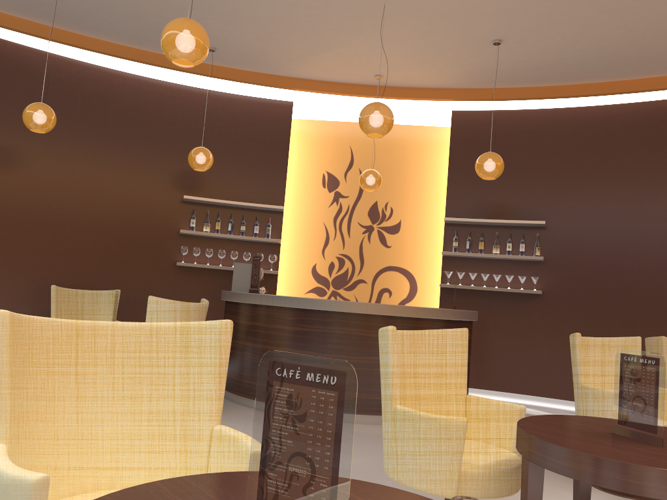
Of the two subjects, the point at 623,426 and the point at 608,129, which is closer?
the point at 623,426

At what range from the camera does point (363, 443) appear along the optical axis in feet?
14.9

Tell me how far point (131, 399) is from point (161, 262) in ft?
19.3

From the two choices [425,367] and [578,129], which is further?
[578,129]

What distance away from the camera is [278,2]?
576 centimetres

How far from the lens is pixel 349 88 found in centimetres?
776

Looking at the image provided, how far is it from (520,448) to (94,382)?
61.2 inches

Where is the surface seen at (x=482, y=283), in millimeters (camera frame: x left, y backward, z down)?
(-1959, -7570, 440)

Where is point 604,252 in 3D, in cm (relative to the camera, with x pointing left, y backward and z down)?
(-331, -706, 3)

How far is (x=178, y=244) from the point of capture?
7624 millimetres

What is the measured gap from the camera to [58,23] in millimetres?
6630

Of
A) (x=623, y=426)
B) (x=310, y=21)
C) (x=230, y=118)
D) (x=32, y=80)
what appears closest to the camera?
(x=623, y=426)

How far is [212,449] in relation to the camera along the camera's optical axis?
1.85 meters

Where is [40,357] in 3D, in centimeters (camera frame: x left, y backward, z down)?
(86, -169, 31)

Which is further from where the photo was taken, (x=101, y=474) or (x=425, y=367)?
(x=425, y=367)

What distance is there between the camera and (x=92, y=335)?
185 cm

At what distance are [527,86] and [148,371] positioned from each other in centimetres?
674

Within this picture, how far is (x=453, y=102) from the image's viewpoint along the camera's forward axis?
7816 mm

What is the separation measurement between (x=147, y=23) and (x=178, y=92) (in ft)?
4.37

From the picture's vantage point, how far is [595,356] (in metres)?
4.28

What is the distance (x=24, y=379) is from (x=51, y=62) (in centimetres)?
652

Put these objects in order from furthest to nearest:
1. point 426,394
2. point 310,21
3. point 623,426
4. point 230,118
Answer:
point 230,118 > point 310,21 > point 426,394 > point 623,426

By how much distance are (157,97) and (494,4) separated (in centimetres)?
441
